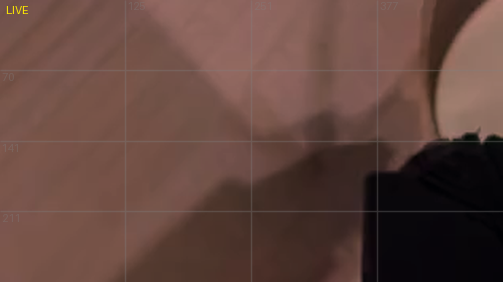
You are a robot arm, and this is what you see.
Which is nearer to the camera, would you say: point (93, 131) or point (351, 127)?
Point (93, 131), by the look of it.

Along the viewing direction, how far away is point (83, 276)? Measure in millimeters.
It's roughly 153 millimetres from the lens.

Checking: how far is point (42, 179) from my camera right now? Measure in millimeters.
I'd estimate 141 millimetres.

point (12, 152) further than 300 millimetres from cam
no

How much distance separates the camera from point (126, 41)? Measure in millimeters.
The camera is 144 millimetres from point (126, 41).

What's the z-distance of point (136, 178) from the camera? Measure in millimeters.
155 millimetres.

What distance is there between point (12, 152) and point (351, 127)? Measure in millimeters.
Looks like 107 millimetres.

